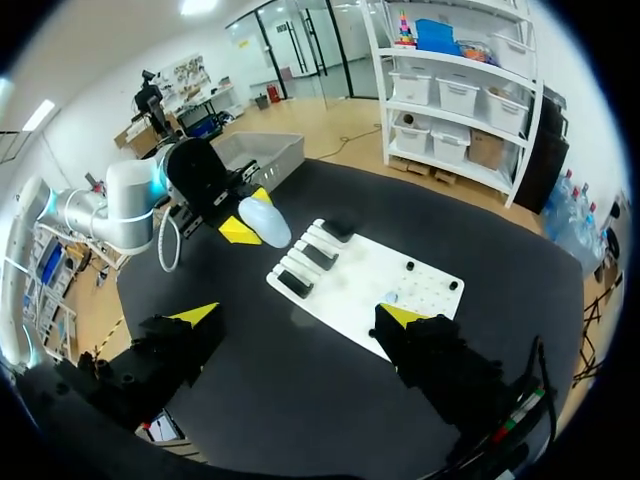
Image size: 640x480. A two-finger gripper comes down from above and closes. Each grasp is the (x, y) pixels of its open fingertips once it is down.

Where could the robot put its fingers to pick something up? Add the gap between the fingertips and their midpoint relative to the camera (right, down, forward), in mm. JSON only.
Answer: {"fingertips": [[314, 270], [328, 252]], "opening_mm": 41, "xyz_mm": [24, 46, 343]}

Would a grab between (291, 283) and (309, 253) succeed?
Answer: No

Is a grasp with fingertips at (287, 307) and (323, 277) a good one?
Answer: Yes

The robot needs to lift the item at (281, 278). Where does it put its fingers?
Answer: [[291, 300], [307, 279]]

